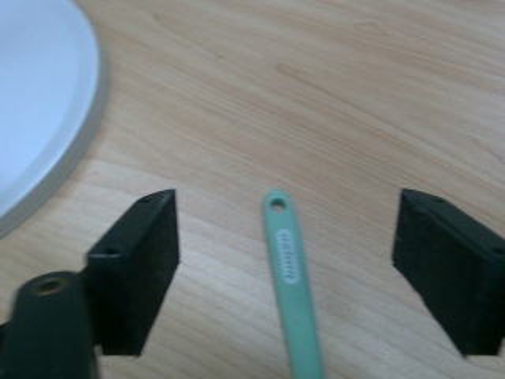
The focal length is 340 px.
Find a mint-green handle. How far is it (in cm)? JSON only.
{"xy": [283, 231], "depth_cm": 15.6}
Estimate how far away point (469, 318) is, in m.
0.072
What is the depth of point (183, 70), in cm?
20.5
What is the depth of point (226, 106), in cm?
19.3
